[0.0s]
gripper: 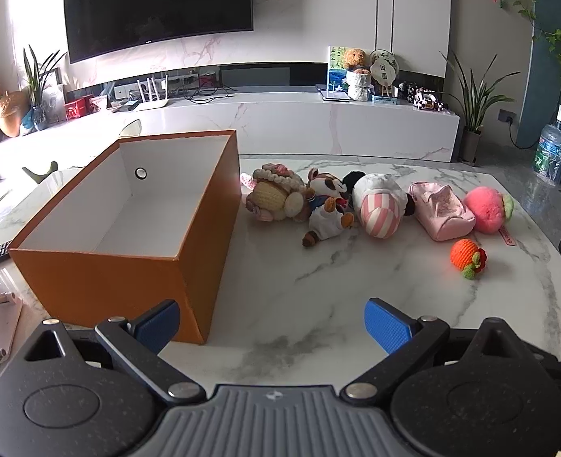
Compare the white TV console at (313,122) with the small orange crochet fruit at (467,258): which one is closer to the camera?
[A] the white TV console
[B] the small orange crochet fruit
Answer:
[B]
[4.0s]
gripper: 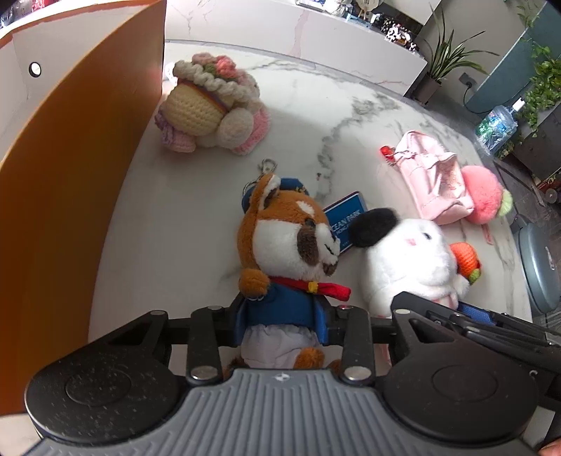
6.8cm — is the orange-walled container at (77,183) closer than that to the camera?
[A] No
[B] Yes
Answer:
[A]
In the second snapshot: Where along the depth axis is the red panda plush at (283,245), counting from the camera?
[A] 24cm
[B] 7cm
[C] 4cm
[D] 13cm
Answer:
[D]
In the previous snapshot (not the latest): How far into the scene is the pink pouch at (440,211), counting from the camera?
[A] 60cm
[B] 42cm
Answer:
[B]
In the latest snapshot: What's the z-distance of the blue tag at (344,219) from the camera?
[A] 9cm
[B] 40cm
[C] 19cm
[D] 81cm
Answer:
[C]
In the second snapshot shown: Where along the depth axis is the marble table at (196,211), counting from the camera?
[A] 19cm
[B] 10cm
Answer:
[A]
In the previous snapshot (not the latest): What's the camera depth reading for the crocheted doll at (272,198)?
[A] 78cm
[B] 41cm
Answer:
[B]
